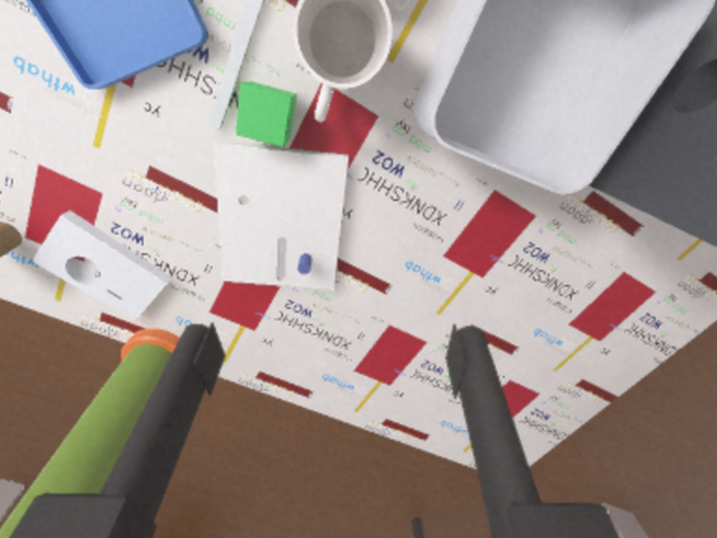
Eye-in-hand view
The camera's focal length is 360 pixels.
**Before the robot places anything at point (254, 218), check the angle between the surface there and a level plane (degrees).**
Approximately 0 degrees.

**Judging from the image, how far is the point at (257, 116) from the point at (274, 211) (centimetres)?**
Approximately 11 centimetres.

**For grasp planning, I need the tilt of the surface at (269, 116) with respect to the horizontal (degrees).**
Approximately 0 degrees.

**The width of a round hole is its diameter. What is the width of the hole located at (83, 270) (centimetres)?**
Approximately 4 centimetres.

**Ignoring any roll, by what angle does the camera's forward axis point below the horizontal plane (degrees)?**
Approximately 60 degrees.

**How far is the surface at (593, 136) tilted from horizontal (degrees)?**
Approximately 90 degrees.

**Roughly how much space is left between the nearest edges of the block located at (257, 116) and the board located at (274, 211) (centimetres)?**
Approximately 1 centimetre.

